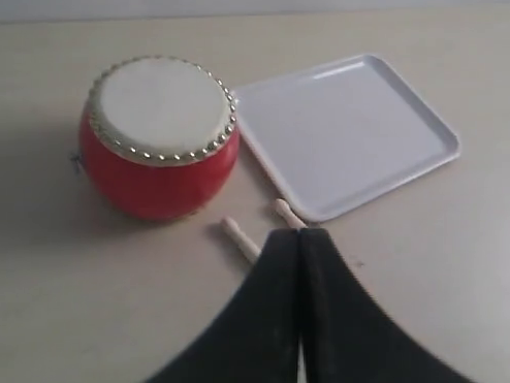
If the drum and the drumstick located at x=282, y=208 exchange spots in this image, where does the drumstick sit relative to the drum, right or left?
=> Left
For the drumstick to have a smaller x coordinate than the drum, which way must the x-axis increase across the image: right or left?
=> Left
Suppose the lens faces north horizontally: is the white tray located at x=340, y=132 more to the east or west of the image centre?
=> East
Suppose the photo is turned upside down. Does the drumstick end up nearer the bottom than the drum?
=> No
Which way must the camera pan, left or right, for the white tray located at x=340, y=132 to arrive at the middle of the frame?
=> Right
